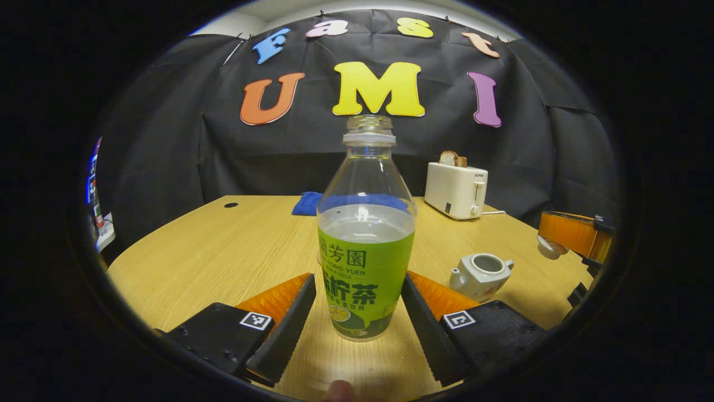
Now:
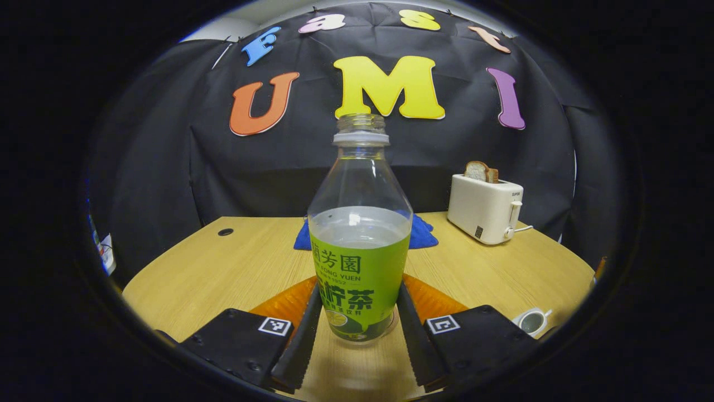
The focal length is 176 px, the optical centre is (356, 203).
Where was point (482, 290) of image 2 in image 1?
[445, 246]
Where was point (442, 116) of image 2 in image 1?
[422, 114]
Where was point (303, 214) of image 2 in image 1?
[299, 193]
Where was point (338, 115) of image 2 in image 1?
[335, 111]
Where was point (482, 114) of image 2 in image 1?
[458, 113]
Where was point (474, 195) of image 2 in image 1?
[444, 177]
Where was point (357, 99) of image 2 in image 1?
[352, 98]
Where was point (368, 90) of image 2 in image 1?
[361, 91]
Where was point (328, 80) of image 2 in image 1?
[328, 81]
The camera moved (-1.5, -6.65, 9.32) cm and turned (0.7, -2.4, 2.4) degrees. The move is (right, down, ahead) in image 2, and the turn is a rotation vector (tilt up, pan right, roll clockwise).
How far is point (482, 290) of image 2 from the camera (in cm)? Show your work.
Same point in image 1: (445, 246)
Lens distortion: too large to triangulate
Depth by eye ≈ 19.0 cm
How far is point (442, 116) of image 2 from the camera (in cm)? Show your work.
Same point in image 1: (422, 114)
Lens distortion: too large to triangulate
Depth by eye ≈ 41.9 cm
